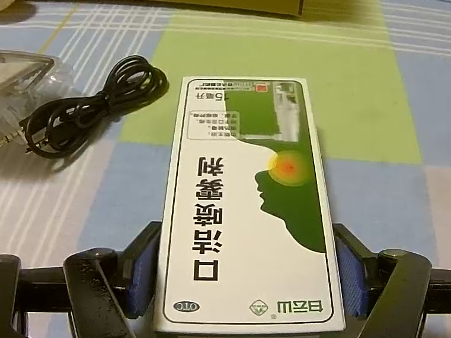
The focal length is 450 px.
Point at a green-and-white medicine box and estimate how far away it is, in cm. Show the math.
Pixel: (248, 244)
Edge pixels: (164, 212), (329, 214)
Size in the image = √((329 - 164)² + (214 - 212)²) = 165 px
Actual size ≈ 4.9 cm
Distance = focal length · actual size / size in the image = 450 · 4.9 / 165 = 13.4 cm
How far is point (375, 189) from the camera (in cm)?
19.3
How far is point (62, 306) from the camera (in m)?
0.082
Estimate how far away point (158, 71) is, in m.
0.238
